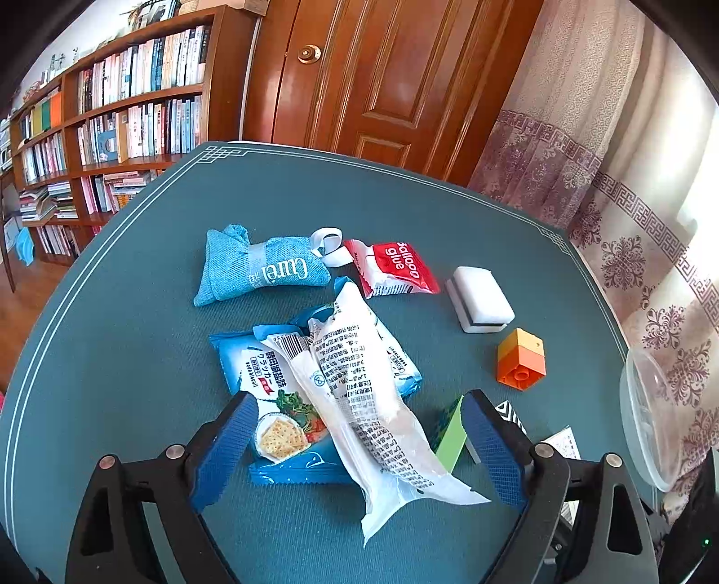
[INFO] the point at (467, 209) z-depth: 40.1 cm.
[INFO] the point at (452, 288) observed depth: 25.2 cm.
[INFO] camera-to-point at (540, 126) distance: 41.4 cm.
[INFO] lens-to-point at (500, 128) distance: 60.6 cm.
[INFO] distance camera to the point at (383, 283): 22.1 cm.
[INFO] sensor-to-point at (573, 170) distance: 40.2 cm.
